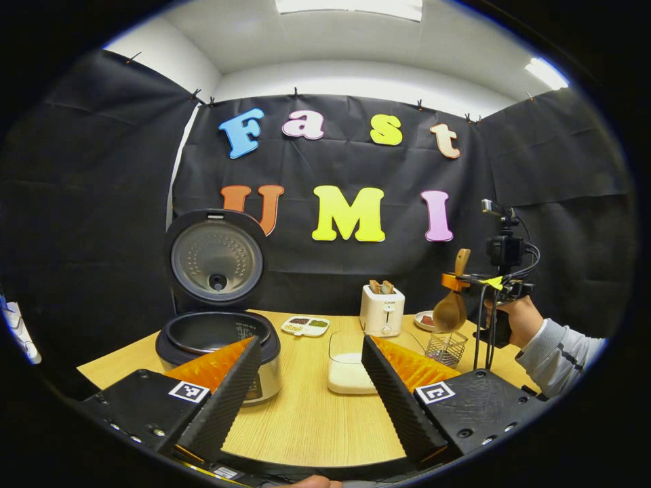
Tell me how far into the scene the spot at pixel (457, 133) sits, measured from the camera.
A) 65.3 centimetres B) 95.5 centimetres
B)
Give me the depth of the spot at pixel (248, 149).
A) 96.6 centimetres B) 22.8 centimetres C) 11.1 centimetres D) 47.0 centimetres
A)
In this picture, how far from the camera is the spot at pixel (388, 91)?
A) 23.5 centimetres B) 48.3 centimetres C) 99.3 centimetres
C)
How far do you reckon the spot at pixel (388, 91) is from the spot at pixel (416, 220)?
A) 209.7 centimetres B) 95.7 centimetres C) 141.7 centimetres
B)
